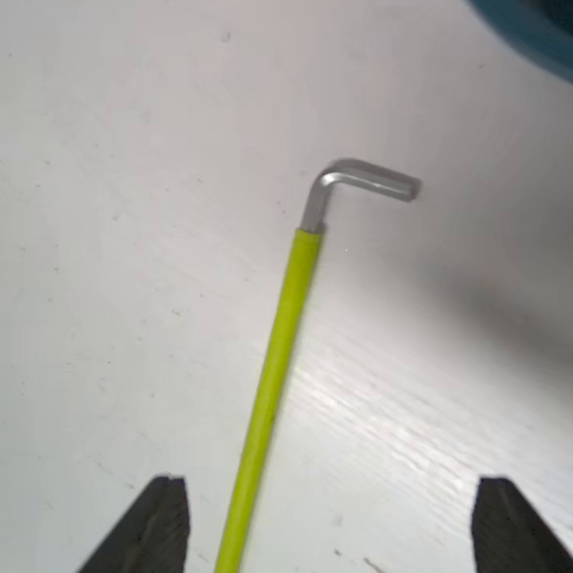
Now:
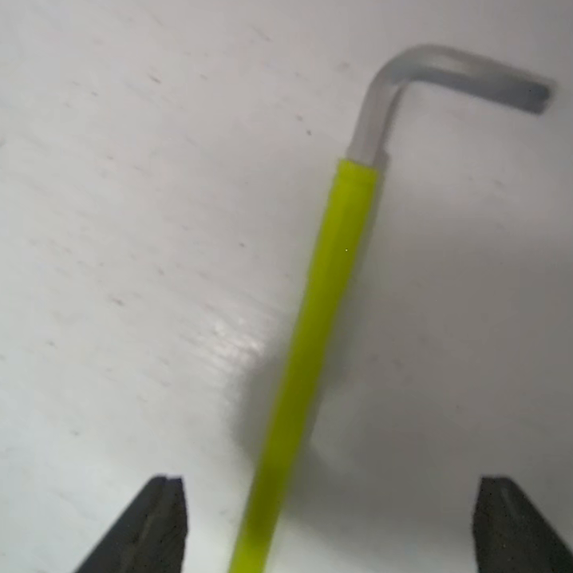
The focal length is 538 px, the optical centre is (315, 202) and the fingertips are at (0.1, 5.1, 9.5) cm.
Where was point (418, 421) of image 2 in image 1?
[351, 391]
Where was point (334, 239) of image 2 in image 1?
[294, 276]
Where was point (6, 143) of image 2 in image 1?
[119, 218]
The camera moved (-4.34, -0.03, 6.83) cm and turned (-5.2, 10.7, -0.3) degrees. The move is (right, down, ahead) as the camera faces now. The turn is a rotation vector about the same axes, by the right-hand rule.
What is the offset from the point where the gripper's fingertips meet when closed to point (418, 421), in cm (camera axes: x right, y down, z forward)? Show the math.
In image 1: (351, 391)
Lens distortion: small
Corrected for the turn = (351, 391) rotated by (5.2, -10.7, 0.3) degrees = (250, 338)
Shift in x = 250 - 418 = -168 px
Pixels from centre = 250 - 315 = -65 px
Depth = (focal length × move right - pixels from centre × move ahead) / shift = (538 × (-4.34) - (-65) × 6.83) / (-168) = (-2334.92 - (-443.95)) / (-168) = -1890.97 / (-168) = 11.3 cm
Right of the camera ≈ 2.2 cm
Down from the camera ≈ 4.3 cm
Offset = (right, down, depth) - fingertips = (2.2, 4.3, 11.3) - (0.1, 5.1, 9.5) = (2.1, -0.8, 1.8) cm
Is that point where the fingertips would close? no
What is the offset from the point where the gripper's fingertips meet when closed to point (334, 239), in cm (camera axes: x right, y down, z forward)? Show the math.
In image 1: (294, 276)
Lens distortion: small
Corrected for the turn = (294, 276) rotated by (5.2, -10.7, 0.3) degrees = (192, 227)
Shift in x = 192 - 334 = -142 px
Pixels from centre = 192 - 315 = -123 px
Depth = (focal length × move right - pixels from centre × move ahead) / shift = (538 × (-4.34) - (-123) × 6.83) / (-142) = (-2334.92 - (-840.09)) / (-142) = -1494.83 / (-142) = 10.5 cm
Right of the camera = (x - centre x) × depth / focal length = (334 - 315) × 10.5 / 538 = 0.4 cm
Down from the camera = (y - centre y) × depth / focal length = (239 - 202) × 10.5 / 538 = 0.7 cm
Offset = (right, down, depth) - fingertips = (0.4, 0.7, 10.5) - (0.1, 5.1, 9.5) = (0.3, -4.4, 1.0) cm
Is that point where the fingertips would close? no
